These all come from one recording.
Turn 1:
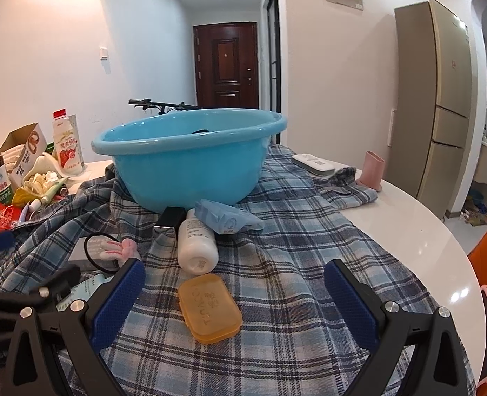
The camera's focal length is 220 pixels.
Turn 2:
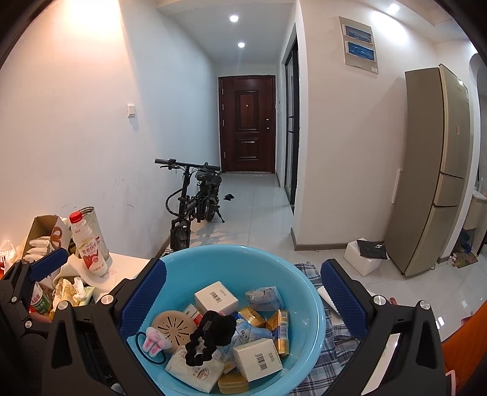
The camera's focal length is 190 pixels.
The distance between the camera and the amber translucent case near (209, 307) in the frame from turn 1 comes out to 150 millimeters.
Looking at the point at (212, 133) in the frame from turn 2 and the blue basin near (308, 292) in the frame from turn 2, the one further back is the point at (212, 133) in the frame from turn 2.
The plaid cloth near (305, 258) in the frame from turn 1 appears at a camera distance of 221 millimeters.
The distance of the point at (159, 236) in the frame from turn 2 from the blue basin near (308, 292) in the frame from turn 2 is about 1582 millimeters.
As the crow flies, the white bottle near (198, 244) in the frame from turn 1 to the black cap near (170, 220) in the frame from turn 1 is 67 millimeters.
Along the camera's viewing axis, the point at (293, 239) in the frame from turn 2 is 1755 millimeters out.
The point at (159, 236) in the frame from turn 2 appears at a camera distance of 1562 millimeters.
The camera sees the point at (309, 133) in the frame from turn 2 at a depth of 1220 millimeters.
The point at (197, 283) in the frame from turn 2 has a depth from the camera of 340 millimeters.
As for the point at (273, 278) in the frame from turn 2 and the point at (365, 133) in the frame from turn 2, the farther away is the point at (365, 133) in the frame from turn 2.
